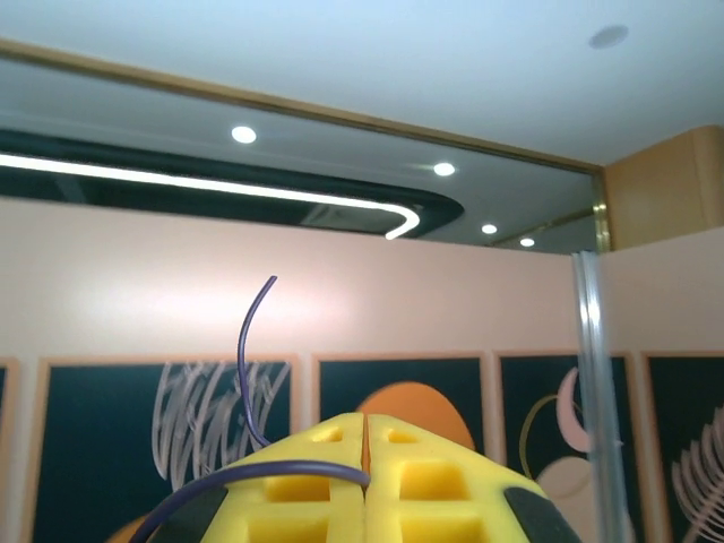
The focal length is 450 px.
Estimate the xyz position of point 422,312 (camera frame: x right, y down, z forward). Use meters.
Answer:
(0.108, 0.067, 0.772)

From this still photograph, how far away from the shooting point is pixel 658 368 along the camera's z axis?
0.794 meters

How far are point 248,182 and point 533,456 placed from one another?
2.624 metres

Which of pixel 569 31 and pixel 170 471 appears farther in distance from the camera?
pixel 569 31

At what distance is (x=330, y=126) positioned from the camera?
2.522 meters

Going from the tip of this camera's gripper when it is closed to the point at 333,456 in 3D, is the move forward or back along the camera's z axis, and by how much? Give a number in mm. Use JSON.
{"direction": "back", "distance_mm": 20}

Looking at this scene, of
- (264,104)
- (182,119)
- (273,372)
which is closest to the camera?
(273,372)

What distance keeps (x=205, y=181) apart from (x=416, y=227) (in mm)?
1899

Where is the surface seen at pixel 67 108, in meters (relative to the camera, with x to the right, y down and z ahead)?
(-1.508, -0.856, 2.283)

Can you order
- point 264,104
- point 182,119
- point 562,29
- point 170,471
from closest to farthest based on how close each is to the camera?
point 170,471, point 562,29, point 264,104, point 182,119

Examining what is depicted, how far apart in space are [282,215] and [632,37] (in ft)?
8.390

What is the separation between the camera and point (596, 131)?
2.644 m

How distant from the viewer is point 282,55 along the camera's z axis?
190.0 cm

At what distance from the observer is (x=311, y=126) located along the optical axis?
251.8 centimetres

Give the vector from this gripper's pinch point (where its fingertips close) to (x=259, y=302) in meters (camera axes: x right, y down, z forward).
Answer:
(-0.148, 0.008, 0.564)

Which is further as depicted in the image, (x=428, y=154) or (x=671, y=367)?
(x=428, y=154)

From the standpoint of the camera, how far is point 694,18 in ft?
5.607

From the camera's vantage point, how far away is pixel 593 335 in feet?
2.933

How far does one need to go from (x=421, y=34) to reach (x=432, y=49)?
0.109m

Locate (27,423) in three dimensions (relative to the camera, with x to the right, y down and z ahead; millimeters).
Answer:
(-396, 178, 528)

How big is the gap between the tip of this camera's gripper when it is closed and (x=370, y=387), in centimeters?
63.6

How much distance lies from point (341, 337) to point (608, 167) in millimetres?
3222

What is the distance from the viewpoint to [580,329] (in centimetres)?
91.1

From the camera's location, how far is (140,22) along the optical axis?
5.527 ft

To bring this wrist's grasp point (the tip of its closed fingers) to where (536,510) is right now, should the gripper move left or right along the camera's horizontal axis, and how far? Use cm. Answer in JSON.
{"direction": "right", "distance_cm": 2.2}

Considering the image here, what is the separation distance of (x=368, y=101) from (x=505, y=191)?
5.593 feet

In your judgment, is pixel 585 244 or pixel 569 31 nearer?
pixel 569 31
